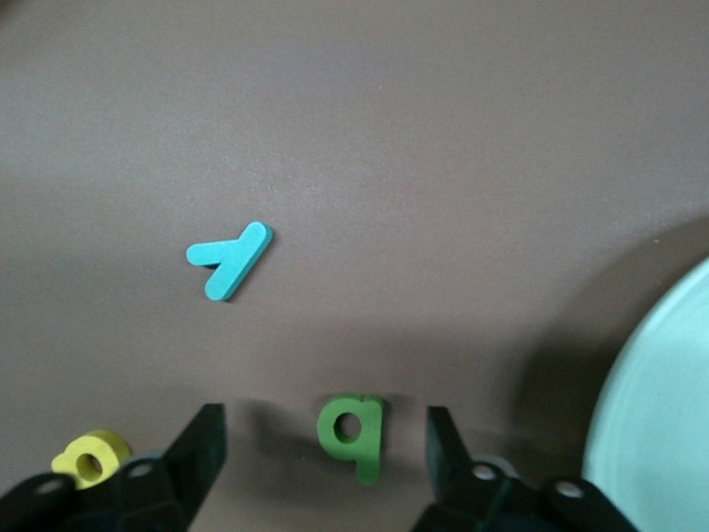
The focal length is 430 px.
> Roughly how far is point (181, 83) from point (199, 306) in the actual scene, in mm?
~91 millimeters.
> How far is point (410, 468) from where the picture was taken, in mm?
~166 millimeters.
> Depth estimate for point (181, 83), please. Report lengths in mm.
~173 millimeters.
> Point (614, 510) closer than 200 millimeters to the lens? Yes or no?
Yes.
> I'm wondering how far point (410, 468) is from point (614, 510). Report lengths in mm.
~83 millimeters.
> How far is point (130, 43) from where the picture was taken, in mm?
~174 millimeters.
